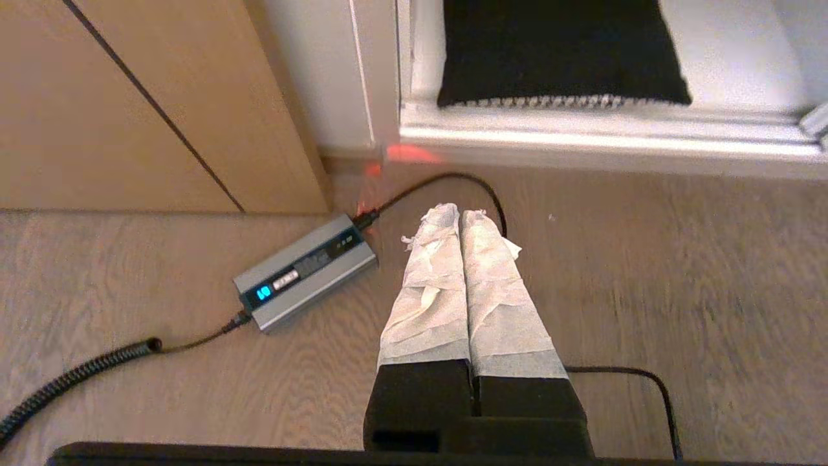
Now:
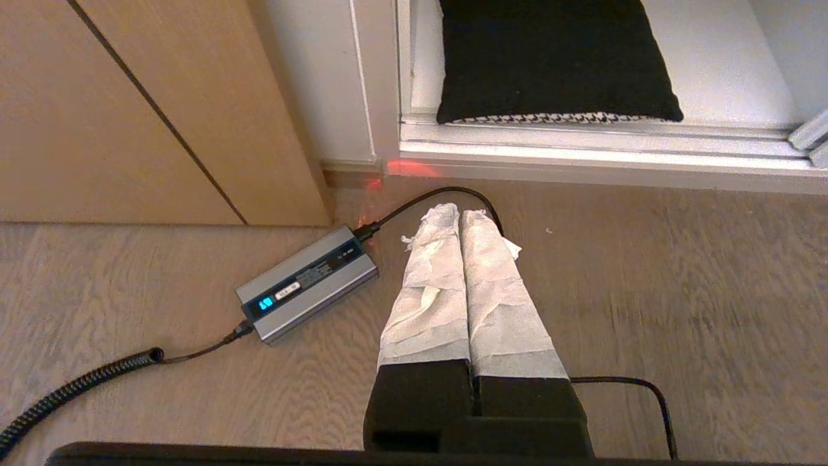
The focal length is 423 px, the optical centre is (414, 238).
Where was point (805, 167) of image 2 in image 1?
[815, 152]
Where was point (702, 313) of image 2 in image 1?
[705, 302]
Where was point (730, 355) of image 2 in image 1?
[733, 344]
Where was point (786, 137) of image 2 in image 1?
[797, 121]
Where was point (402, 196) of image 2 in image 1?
[402, 182]
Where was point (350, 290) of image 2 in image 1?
[349, 279]
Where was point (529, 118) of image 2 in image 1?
[533, 101]
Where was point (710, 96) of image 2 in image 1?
[720, 78]
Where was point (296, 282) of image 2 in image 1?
[294, 271]
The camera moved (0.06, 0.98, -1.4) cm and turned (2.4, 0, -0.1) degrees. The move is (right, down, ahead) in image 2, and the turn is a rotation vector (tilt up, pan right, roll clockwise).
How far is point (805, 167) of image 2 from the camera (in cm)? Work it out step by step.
Match in image 1: (815, 152)
Lens distortion: small
Corrected for the turn = (815, 152) rotated by (-2.4, 0, 0.1) degrees = (812, 171)
Disparity in x = 812 − 805 = 7 px, too small to triangulate
Depth by eye ≈ 78.9 cm
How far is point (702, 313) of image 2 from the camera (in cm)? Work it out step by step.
Match in image 1: (705, 302)
Lens distortion: small
Corrected for the turn = (705, 302) rotated by (-2.4, 0, 0.1) degrees = (707, 321)
Disparity in y = 321 − 313 = 8 px, too small to triangulate
Depth by eye ≈ 74.0 cm
